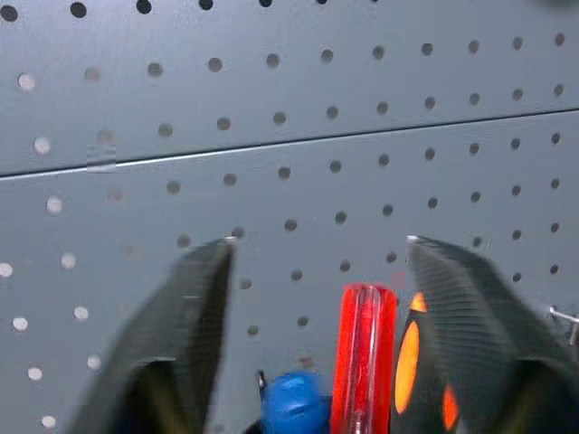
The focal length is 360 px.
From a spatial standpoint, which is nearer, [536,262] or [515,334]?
[515,334]

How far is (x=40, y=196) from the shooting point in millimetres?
149

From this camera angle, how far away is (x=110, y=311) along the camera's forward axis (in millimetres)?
162

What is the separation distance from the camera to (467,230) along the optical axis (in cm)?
19.0

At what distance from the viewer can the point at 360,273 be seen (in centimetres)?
18.2

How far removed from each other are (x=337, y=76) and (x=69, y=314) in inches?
6.45

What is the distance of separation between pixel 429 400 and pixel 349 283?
6.8 cm

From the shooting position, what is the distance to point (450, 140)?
0.591 ft

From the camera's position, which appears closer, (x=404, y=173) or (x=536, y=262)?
(x=404, y=173)

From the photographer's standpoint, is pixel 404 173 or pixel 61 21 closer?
pixel 61 21

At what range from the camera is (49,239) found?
152 millimetres

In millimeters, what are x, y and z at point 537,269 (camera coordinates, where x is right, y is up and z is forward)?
(145, -30, 203)

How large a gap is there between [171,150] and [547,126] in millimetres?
196

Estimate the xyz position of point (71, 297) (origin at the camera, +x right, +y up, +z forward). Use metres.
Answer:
(-0.096, -0.036, 0.158)

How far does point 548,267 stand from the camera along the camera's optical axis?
204mm

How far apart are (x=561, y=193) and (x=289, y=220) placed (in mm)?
157

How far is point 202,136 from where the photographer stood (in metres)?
0.157

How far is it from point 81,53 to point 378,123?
0.435 feet

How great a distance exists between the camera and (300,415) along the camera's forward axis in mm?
145

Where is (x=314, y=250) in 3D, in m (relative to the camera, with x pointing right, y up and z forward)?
(0.013, -0.016, 0.175)

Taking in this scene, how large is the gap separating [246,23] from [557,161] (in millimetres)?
181

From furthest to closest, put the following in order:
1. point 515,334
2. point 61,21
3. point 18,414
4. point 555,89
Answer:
1. point 555,89
2. point 18,414
3. point 61,21
4. point 515,334

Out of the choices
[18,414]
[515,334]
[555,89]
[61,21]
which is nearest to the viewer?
[515,334]
